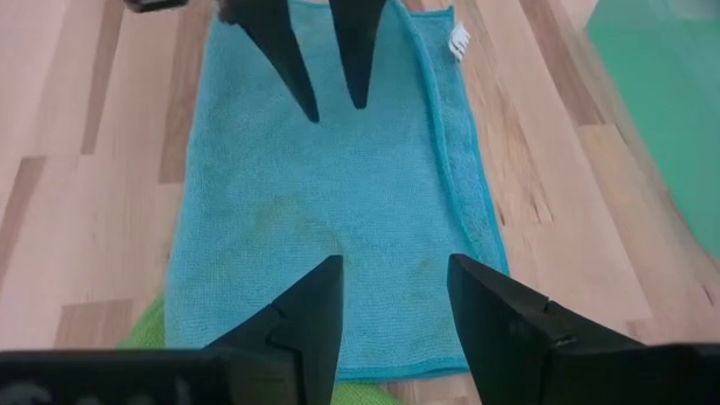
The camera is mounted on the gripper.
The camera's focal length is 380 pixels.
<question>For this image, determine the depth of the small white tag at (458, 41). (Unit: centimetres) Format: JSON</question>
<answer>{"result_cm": 32.1}</answer>
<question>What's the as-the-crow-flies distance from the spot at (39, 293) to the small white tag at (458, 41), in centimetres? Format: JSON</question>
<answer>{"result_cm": 34.4}</answer>
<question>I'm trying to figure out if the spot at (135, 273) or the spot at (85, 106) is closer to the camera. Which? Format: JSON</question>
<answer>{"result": "spot at (135, 273)"}</answer>
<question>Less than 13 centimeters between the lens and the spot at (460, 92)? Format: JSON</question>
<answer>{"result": false}</answer>
